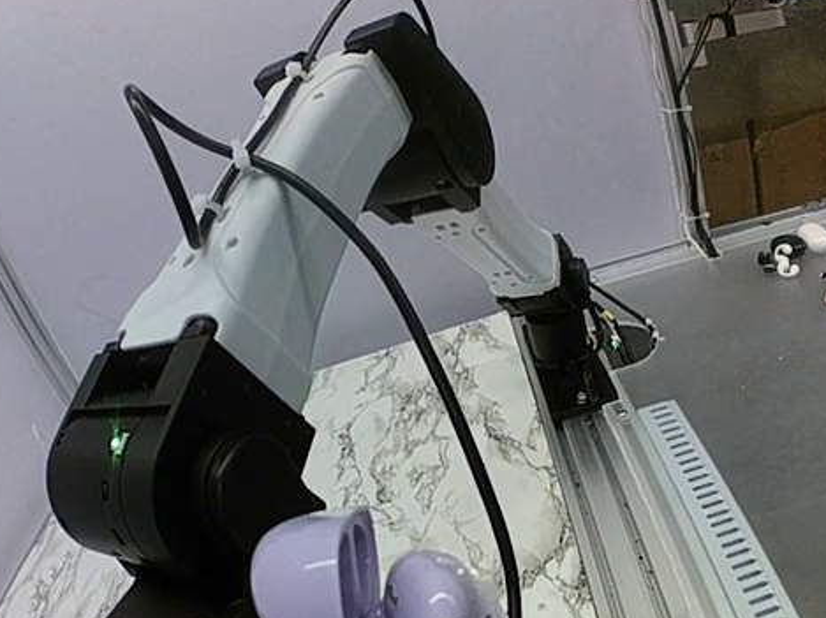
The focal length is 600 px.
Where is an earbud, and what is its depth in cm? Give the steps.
Position in the image: (434, 611)
Edge pixels: (384, 601), (483, 601)
Size in pixels = 483 - 384 = 99 px
Physical size ≈ 1.6 cm
Distance = focal length · physical size / size in pixels = 600 · 1.6 / 99 = 9.7 cm
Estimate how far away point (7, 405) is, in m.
0.745
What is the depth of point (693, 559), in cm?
38.1
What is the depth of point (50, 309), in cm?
82.8
